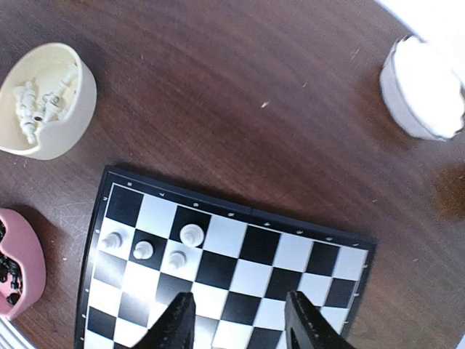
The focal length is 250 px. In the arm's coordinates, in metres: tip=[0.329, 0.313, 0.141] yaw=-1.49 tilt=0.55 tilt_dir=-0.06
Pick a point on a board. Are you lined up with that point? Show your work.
Board: pixel (256, 256)
Going straight down, the gripper lands at: (229, 252)
Offset right in the picture ≈ 0.024 m
Offset up in the picture ≈ -0.005 m
Picture right, in the arm's axes = (cos(yaw), sin(yaw)) = (cos(-1.49), sin(-1.49)) = (0.081, -0.997)
Picture up, in the arm's axes = (-sin(yaw), cos(yaw)) = (0.997, 0.081)
Move = offset right * picture right + offset up * picture up = 0.024 * (0.081, -0.997) + (-0.005) * (0.997, 0.081) = (-0.003, -0.024) m
Target = tip + move = (0.329, 0.313) + (-0.003, -0.024) = (0.326, 0.289) m
Distance to move = sqrt((-0.003)^2 + (-0.024)^2) = 0.024 m
Lined up (within 0.02 m)? 0.024 >= 0.02, so no
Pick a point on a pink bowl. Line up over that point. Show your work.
Pink bowl: pixel (27, 256)
Going straight down, the gripper lands at: (229, 252)
Offset right in the picture ≈ -0.205 m
Offset up in the picture ≈ -0.015 m
Picture right, in the arm's axes = (cos(yaw), sin(yaw)) = (cos(-1.49), sin(-1.49)) = (0.081, -0.997)
Picture up, in the arm's axes = (-sin(yaw), cos(yaw)) = (0.997, 0.081)
Move = offset right * picture right + offset up * picture up = -0.205 * (0.081, -0.997) + (-0.015) * (0.997, 0.081) = (-0.032, 0.203) m
Target = tip + move = (0.329, 0.313) + (-0.032, 0.203) = (0.297, 0.516) m
Distance to move = sqrt((-0.032)^2 + 0.203^2) = 0.206 m
Lined up to begin with (within 0.02 m)? 0.206 >= 0.02, so no
